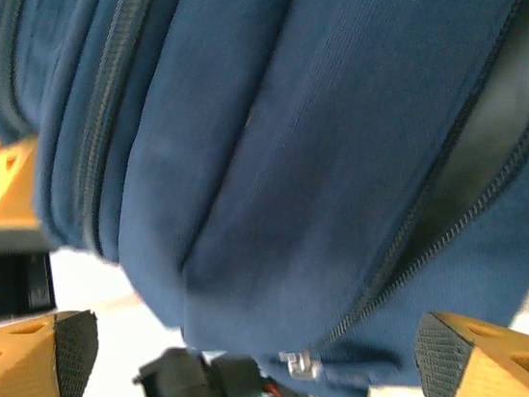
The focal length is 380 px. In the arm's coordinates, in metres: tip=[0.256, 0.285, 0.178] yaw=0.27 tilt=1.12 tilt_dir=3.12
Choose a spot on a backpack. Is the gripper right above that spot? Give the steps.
Backpack: at (309, 151)
Going straight down, the gripper lands at: (330, 316)
Error right in the image ~ 0.000 m
Error up in the image ~ 0.046 m
Image right, in the arm's axes = (cos(yaw), sin(yaw)) = (cos(0.27), sin(0.27)) = (0.964, 0.267)
Image up, in the arm's axes = (-sin(yaw), cos(yaw)) = (-0.267, 0.964)
Move = error right * image right + error up * image up = 0.000 * (0.964, 0.267) + 0.046 * (-0.267, 0.964) = (-0.012, 0.044) m
Target = tip + move = (0.256, 0.285) + (-0.012, 0.044) = (0.244, 0.329) m
Distance to move = sqrt((-0.012)**2 + 0.044**2) = 0.046 m
Lined up (within 0.02 m)? 0.046 >= 0.02, so no
